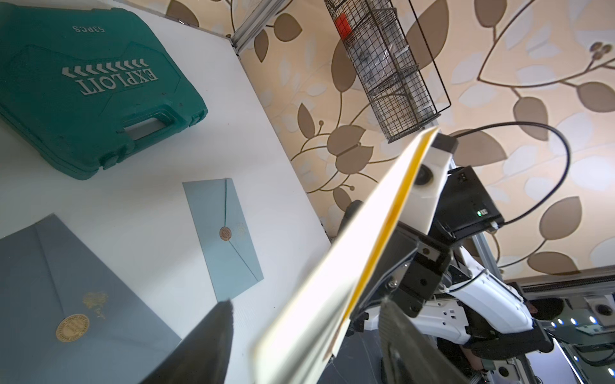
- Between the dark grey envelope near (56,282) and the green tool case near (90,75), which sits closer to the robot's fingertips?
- The dark grey envelope.
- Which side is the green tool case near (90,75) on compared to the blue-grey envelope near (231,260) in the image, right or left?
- Left.
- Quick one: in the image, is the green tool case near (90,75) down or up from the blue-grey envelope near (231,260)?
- Up.
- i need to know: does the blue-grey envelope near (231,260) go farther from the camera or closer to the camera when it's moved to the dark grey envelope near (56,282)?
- Closer.
